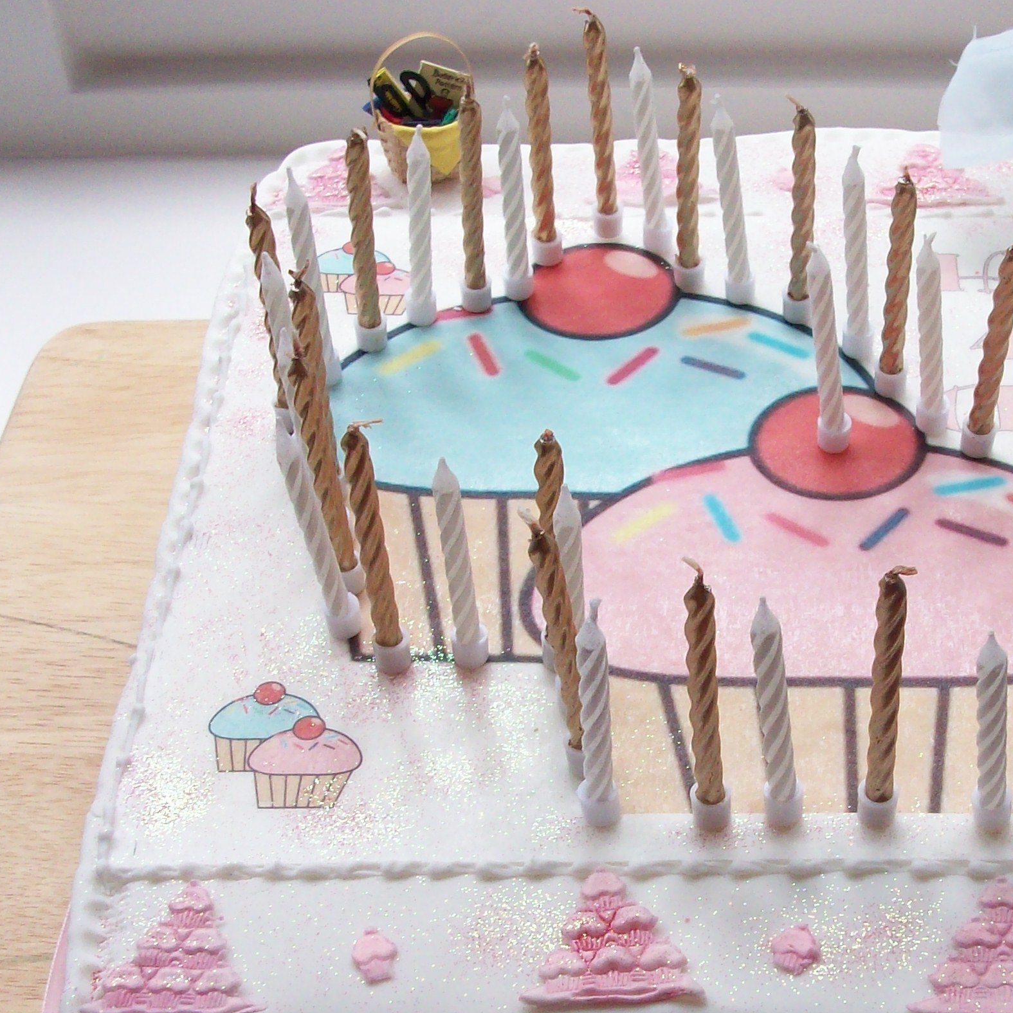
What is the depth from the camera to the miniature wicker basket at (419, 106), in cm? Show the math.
Edge pixels: (425, 30), (404, 183)
Real size parallel to the image plane ≈ 4.3 cm
Size in pixels = √((425 − 404)² + (183 − 30)²) = 154 px
Focal length ≈ 2070 px
Distance from the camera = focal length × real size / size in pixels = 2070 × 4.3 / 154 = 57.8 cm
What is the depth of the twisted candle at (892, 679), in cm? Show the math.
Edge pixels: (899, 566), (874, 825)
Real size parallel to the image plane ≈ 5.2 cm
Size in pixels = √((899 − 874)² + (825 − 566)²) = 260 px
Distance from the camera = focal length × real size / size in pixels = 2070 × 5.2 / 260 = 41.4 cm
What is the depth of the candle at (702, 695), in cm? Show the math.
Edge pixels: (695, 561), (710, 803)
Real size parallel to the image plane ≈ 4.8 cm
Size in pixels = √((710 − 695)² + (803 − 561)²) = 242 px
Distance from the camera = focal length × real size / size in pixels = 2070 × 4.8 / 242 = 41.1 cm
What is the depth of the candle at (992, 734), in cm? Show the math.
Edge pixels: (992, 634), (992, 833)
Real size parallel to the image plane ≈ 4.0 cm
Size in pixels = 833 − 634 = 199 px
Distance from the camera = focal length × real size / size in pixels = 2070 × 4.0 / 199 = 41.6 cm
